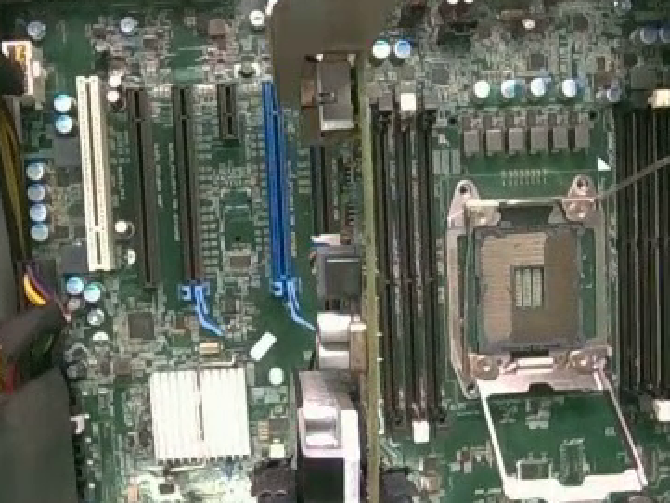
Q: How far is it from the spot at pixel (622, 199) over to the gpu located at (329, 466)?
A: 26.6 centimetres.
Q: What's the distance from my viewpoint to the CPU socket located at (524, 283)?
A: 35.2 centimetres.
Q: What depth does the camera see the gpu located at (329, 466) at?
A: 13.2 centimetres.
Q: Distance of the spot at pixel (529, 8) from the lens?
A: 34.8 centimetres.
Q: the depth at the spot at pixel (657, 327)?
A: 35.8 centimetres.
